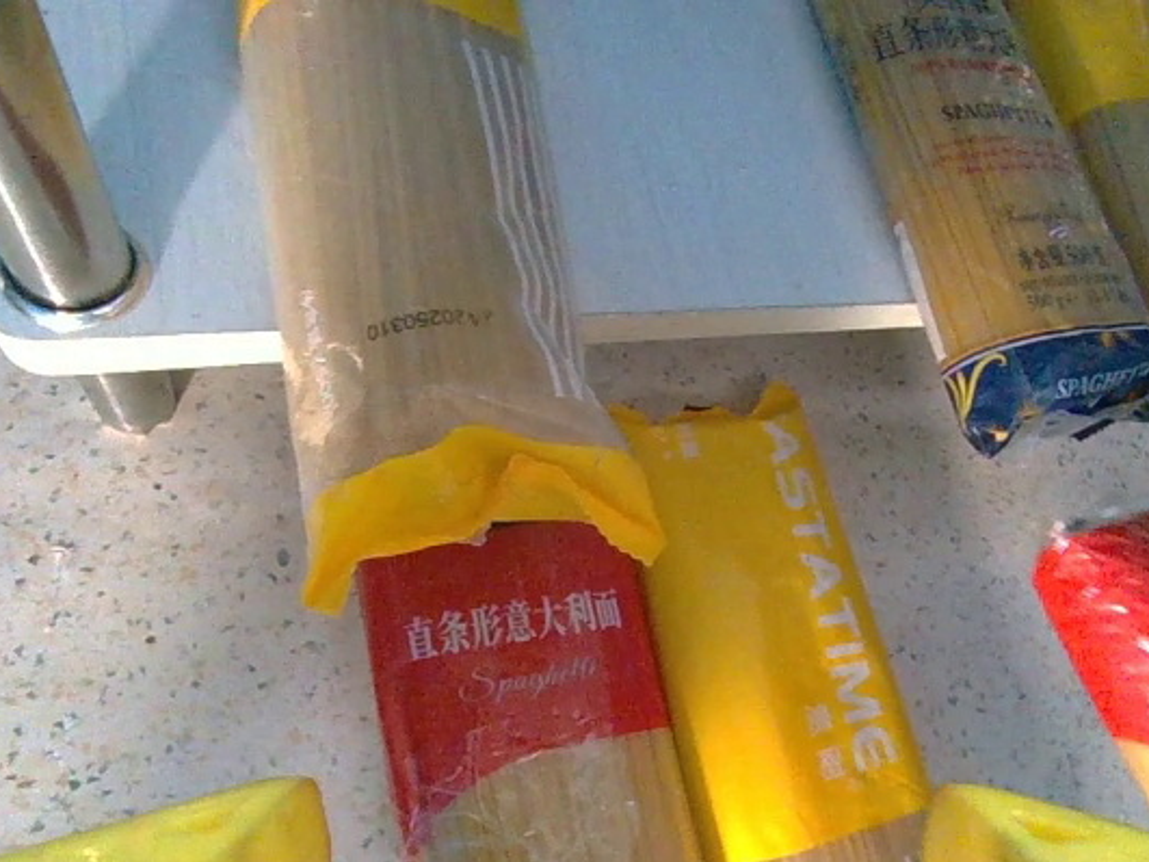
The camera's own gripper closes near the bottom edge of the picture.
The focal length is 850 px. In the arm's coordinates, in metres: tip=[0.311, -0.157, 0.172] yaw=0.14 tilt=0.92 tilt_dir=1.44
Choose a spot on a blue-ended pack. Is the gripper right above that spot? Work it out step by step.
Blue-ended pack: pixel (1000, 217)
Going straight down, the gripper lands at: (445, 849)
Offset right in the picture ~ 0.145 m
Offset up in the picture ~ 0.184 m
Picture right, in the arm's axes = (cos(yaw), sin(yaw)) = (cos(0.14), sin(0.14)) = (0.990, 0.140)
Picture up, in the arm's axes = (-sin(yaw), cos(yaw)) = (-0.140, 0.990)
Move = offset right * picture right + offset up * picture up = 0.145 * (0.990, 0.140) + 0.184 * (-0.140, 0.990) = (0.118, 0.202) m
Target = tip + move = (0.311, -0.157) + (0.118, 0.202) = (0.429, 0.045) m
Distance to move = sqrt(0.118**2 + 0.202**2) = 0.234 m
Lined up (within 0.02 m)? 0.234 >= 0.02, so no
